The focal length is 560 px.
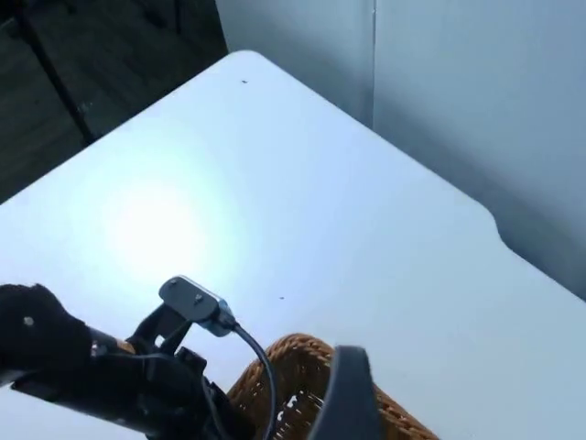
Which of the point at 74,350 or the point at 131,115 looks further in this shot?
the point at 131,115

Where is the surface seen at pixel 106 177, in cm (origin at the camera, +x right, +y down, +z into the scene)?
(-26.1, -8.3, 79.1)

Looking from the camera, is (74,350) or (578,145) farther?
(578,145)

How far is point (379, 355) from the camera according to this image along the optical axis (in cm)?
60.9

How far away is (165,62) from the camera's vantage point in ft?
6.814

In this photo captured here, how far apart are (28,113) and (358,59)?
63.09 inches

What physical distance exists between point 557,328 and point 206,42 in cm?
183.1

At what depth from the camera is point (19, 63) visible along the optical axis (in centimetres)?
217.2

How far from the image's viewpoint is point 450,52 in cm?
63.9

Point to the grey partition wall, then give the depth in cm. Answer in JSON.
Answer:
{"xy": [476, 101], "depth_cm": 65.5}

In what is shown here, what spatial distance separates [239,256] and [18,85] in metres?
1.793

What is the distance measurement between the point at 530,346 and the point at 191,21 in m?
1.971

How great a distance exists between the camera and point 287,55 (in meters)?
0.954

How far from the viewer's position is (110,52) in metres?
2.142

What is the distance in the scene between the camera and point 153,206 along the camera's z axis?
753 millimetres

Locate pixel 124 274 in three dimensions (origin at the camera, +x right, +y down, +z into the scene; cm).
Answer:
(-20.8, 4.8, 69.7)

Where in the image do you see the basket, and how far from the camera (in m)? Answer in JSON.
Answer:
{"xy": [293, 377], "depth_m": 0.537}

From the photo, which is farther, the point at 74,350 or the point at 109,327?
the point at 109,327

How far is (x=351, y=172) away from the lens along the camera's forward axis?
75.3 centimetres
